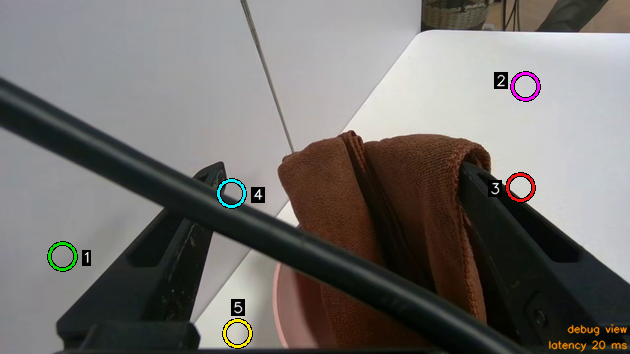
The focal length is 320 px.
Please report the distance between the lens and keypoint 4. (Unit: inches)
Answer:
approx. 11 in
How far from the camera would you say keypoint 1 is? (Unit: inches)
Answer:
approx. 7 in
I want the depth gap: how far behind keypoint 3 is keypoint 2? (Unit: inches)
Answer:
approx. 4 in
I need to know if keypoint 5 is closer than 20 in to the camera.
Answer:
yes
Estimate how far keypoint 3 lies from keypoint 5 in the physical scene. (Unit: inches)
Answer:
approx. 11 in
